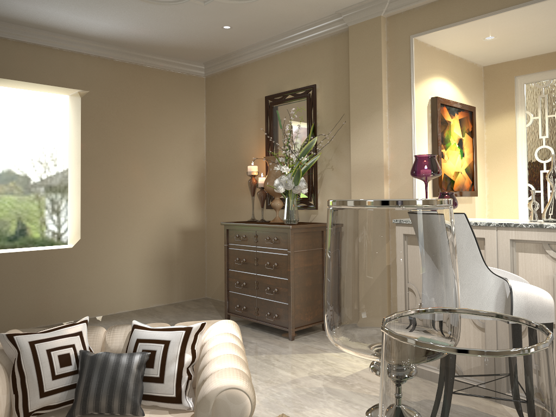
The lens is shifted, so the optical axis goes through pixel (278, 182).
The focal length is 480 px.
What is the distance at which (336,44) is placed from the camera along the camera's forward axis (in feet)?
12.1

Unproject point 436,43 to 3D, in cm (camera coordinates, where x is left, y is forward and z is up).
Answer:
(-111, 335, 97)

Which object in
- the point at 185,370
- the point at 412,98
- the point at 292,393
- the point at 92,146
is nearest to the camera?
the point at 185,370

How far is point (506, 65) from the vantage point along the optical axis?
3.82 metres

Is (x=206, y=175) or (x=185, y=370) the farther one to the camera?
(x=206, y=175)

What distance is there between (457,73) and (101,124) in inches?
118

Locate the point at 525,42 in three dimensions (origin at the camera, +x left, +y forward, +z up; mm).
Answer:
(-1721, 3339, 977)

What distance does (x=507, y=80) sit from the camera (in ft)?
12.5

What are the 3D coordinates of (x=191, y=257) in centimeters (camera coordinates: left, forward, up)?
(86, 480, -74)

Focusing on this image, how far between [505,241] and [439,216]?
5.60 feet

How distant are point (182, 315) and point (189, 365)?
275cm

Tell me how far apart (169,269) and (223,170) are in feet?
3.57

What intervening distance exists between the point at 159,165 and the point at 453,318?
408cm

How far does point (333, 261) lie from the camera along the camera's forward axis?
0.89 meters

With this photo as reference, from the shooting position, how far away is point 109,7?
3.43m

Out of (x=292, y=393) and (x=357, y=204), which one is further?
(x=292, y=393)

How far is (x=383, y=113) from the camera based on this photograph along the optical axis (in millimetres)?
3312

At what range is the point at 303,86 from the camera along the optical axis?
394 centimetres

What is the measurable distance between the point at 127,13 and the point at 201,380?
118 inches

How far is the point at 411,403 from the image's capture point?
61cm

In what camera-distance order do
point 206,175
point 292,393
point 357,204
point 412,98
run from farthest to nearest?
point 206,175 > point 412,98 > point 292,393 > point 357,204

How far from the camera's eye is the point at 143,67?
4.51 metres

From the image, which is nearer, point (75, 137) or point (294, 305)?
point (294, 305)
